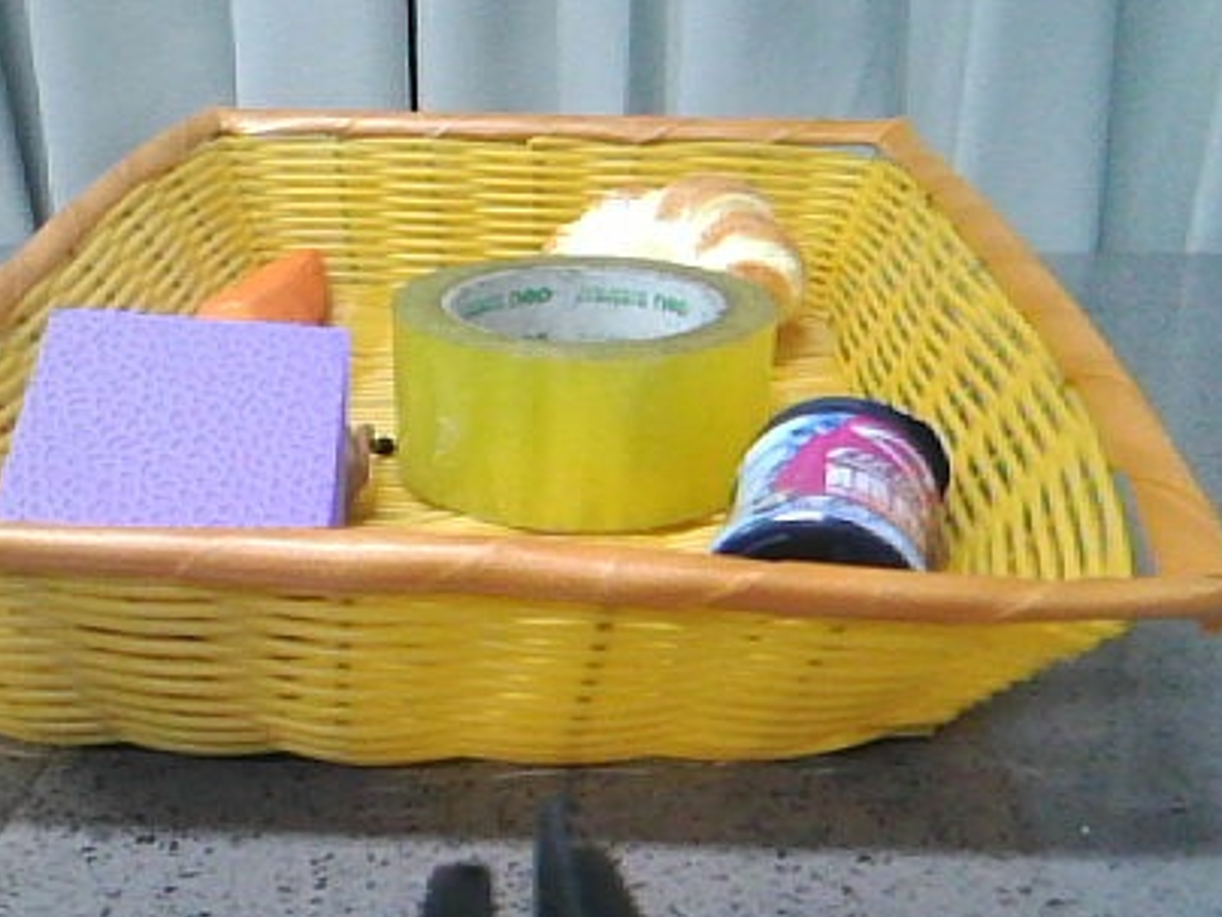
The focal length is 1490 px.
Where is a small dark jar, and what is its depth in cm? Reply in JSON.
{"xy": [836, 485], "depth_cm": 30.2}
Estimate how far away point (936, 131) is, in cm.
71.7
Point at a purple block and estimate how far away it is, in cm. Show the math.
Position in the image: (179, 422)
Edges: (19, 412), (345, 433)
Size in pixels = √((345 − 19)² + (433 − 412)²) = 327 px
True size ≈ 6.1 cm
Depth = focal length × true size ÷ size in pixels = 1490 × 6.1 ÷ 327 = 27.8 cm
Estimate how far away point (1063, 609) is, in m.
0.24
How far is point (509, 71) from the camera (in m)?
0.72
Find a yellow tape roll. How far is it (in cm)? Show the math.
Position in the image: (588, 388)
Edges: (394, 394), (769, 394)
Size in pixels = 769 − 394 = 375 px
True size ≈ 10.5 cm
Depth = focal length × true size ÷ size in pixels = 1490 × 10.5 ÷ 375 = 41.7 cm
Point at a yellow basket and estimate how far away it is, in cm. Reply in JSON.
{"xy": [449, 643], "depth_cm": 26.2}
